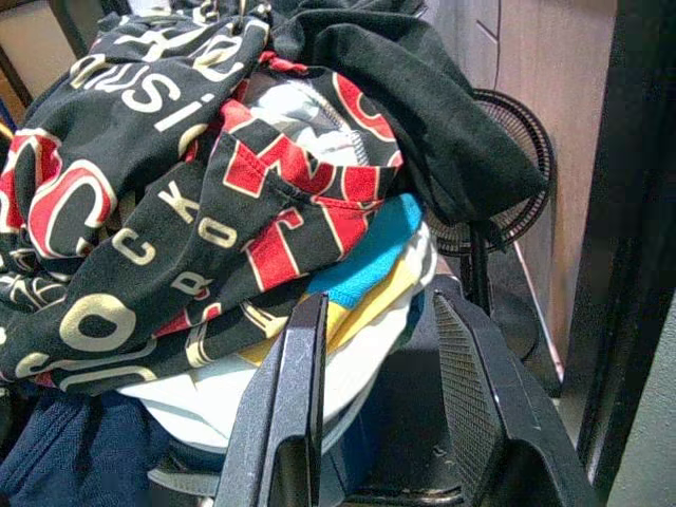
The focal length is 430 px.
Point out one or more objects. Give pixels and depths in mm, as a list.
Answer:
- turquoise cloth (370, 254): 258 mm
- black round floor fan (519, 117): 708 mm

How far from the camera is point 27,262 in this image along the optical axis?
21.2cm

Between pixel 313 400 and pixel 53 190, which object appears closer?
pixel 313 400

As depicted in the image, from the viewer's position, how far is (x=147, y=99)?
22.2cm

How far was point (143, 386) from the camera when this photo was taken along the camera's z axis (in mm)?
219

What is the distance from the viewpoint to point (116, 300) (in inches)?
7.62

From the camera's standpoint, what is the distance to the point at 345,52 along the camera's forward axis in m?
0.265

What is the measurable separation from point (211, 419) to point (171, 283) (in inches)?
2.98

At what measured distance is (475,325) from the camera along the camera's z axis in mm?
90

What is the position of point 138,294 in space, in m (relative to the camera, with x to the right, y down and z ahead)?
(-0.092, 0.021, 0.196)

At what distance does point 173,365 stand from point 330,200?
118mm

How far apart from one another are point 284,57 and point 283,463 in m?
0.245

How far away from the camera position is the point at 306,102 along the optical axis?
0.251 metres

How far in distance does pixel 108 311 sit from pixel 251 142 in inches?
4.05

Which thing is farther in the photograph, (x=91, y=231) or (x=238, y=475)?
(x=91, y=231)

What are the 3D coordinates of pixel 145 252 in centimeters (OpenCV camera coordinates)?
(-9.0, 0.2, 19.8)

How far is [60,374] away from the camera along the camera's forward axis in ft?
0.695

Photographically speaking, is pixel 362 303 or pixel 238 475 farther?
pixel 362 303
